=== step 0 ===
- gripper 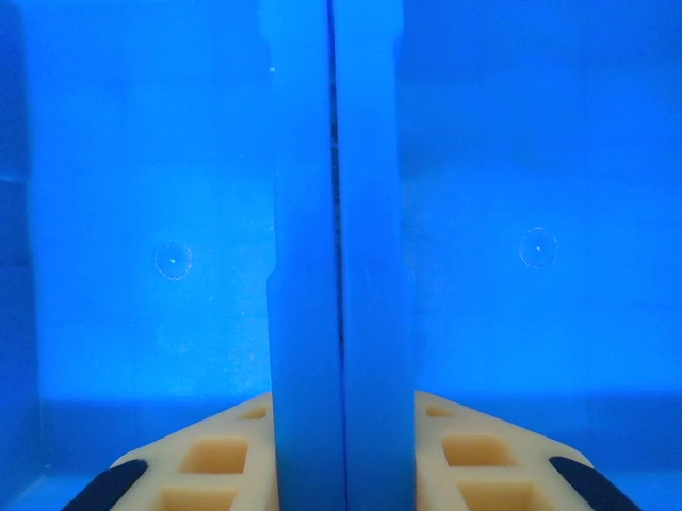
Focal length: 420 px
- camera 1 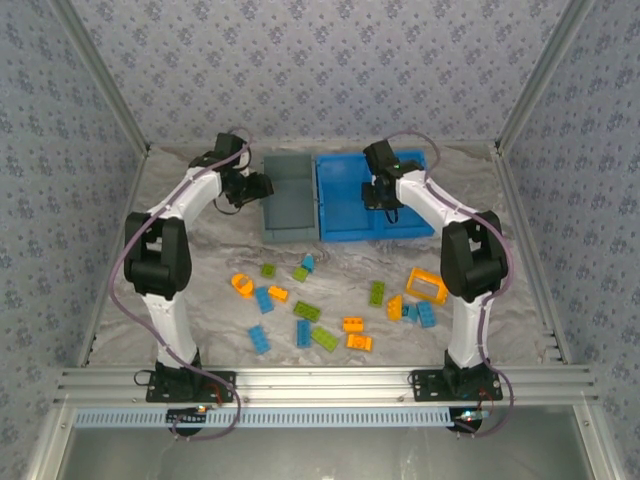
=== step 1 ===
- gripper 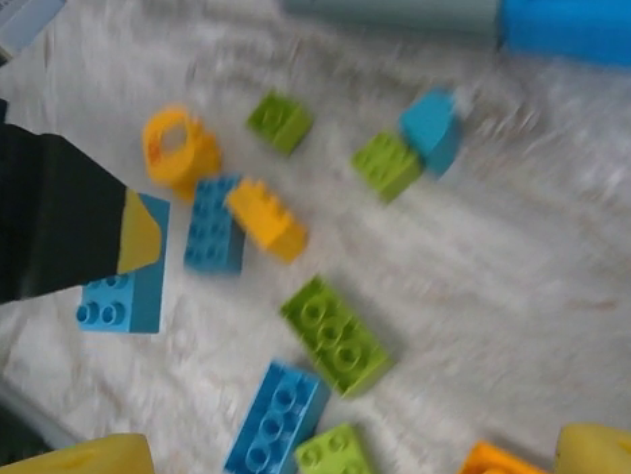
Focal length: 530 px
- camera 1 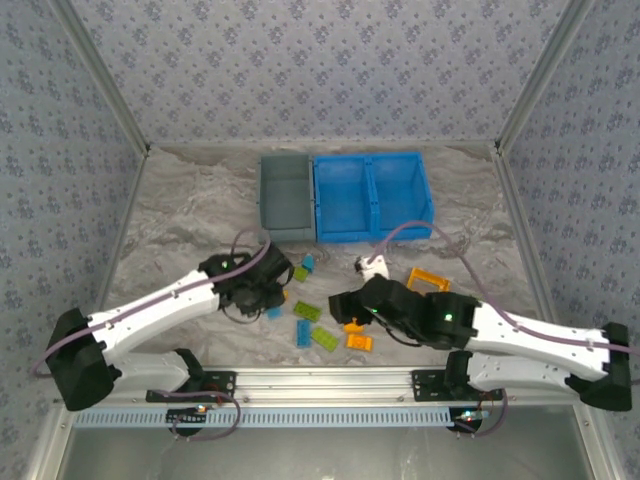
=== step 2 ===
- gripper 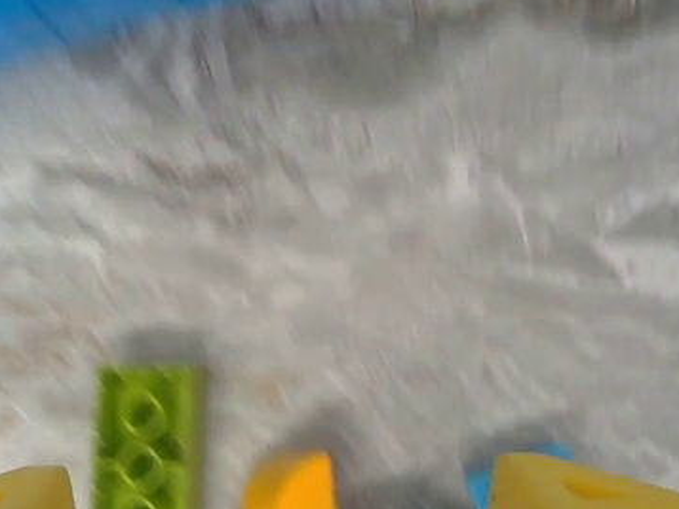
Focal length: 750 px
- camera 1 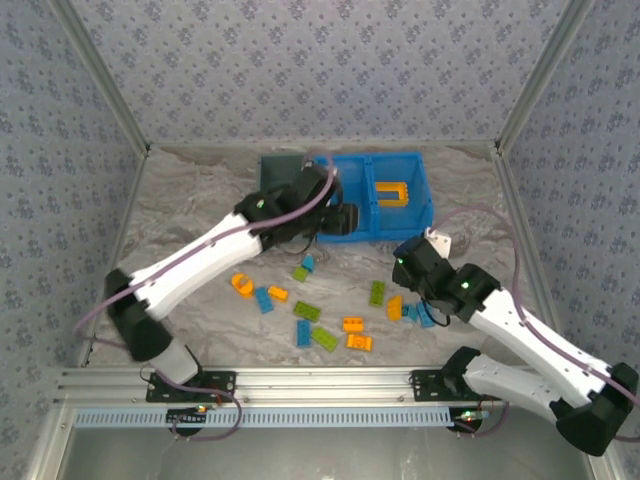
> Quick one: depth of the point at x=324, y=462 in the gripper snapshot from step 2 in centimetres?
22.6 cm.
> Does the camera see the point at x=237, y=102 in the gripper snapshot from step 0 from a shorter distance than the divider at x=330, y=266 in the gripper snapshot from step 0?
No.
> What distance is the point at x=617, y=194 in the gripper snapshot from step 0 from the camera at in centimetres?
16.3 cm.
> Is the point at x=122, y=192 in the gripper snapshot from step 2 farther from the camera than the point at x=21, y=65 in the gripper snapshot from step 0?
Yes.
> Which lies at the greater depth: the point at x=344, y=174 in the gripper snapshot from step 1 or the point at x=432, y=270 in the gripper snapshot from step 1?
The point at x=344, y=174 in the gripper snapshot from step 1.
